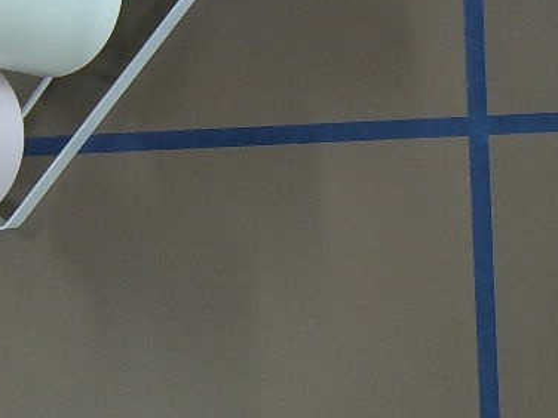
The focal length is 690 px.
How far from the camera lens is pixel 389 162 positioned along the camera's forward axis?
35.1cm

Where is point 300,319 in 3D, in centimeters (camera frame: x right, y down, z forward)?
(1.1, 5.7, 35.9)

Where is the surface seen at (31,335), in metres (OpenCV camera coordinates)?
(-0.130, 0.067, 0.379)

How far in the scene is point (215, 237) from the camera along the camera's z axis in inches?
14.33

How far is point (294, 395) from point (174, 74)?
7.02 inches

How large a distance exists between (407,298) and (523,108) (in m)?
0.113

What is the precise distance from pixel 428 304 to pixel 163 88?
0.581ft

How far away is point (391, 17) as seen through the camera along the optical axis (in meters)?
0.348

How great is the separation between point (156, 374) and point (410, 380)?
0.435 ft

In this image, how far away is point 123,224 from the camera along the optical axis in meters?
0.370

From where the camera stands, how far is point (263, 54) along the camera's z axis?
35.8 centimetres

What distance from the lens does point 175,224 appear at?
0.367 m

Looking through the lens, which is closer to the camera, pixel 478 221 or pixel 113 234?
pixel 478 221

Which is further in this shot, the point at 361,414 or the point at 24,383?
the point at 24,383

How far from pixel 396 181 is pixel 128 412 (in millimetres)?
186

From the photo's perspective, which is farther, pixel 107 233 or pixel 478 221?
pixel 107 233

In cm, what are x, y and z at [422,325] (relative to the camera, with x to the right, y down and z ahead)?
(7.4, 6.0, 35.1)

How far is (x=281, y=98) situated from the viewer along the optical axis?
357 mm

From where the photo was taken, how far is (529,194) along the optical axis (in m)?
0.342

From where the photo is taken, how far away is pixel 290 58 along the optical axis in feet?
1.167

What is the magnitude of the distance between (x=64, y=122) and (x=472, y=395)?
0.836 feet
